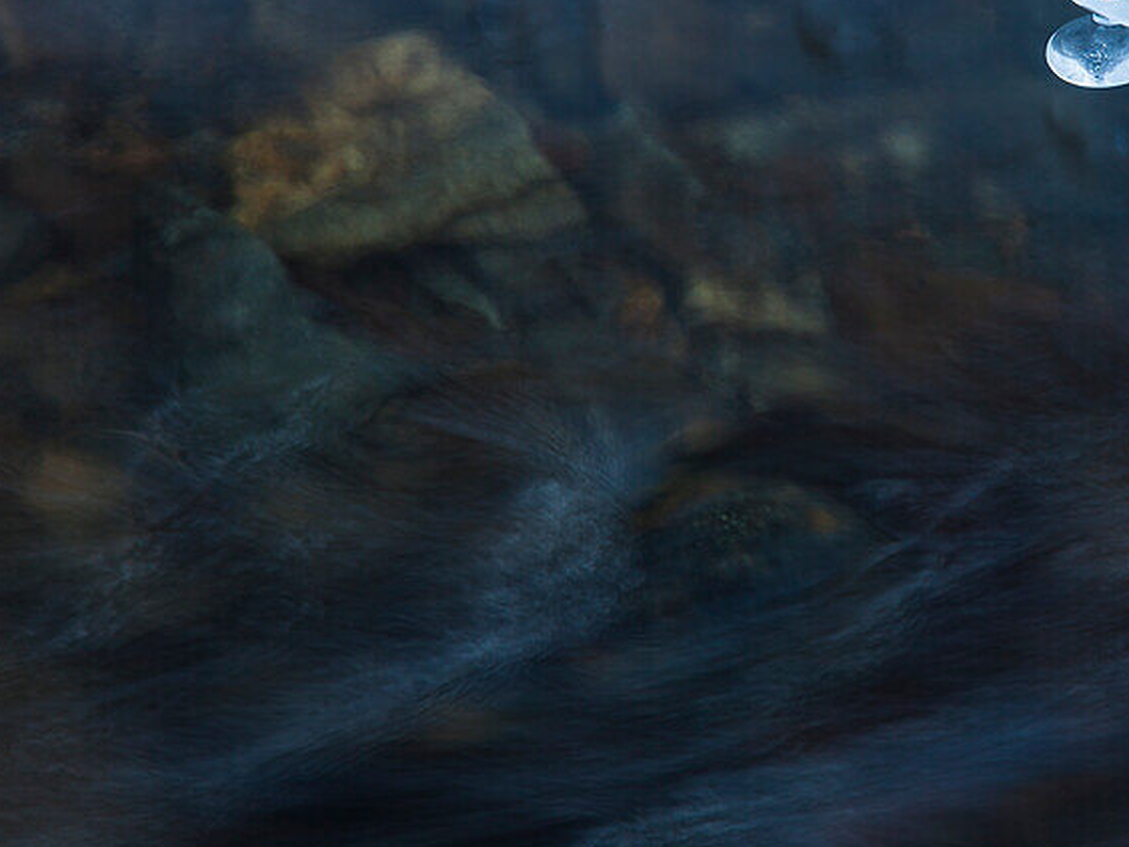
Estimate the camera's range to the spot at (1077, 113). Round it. roughly 96 cm
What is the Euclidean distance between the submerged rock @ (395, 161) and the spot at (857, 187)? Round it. roughly 15 cm
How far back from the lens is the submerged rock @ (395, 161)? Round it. roughly 93 cm
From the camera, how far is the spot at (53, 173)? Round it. roughly 92 cm
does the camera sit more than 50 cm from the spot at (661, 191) yes
